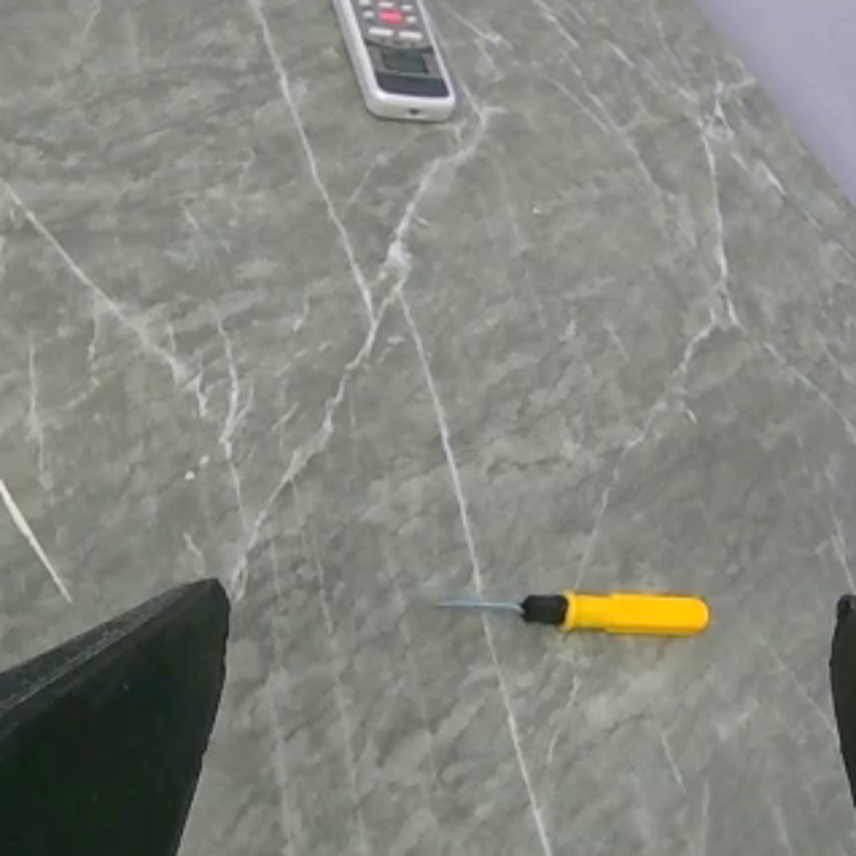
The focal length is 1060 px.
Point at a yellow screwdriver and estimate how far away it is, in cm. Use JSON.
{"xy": [620, 615], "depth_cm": 50.8}
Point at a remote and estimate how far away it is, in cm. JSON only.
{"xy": [388, 30], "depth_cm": 62.3}
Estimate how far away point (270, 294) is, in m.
0.521
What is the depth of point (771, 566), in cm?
58.3
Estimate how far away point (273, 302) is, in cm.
51.9
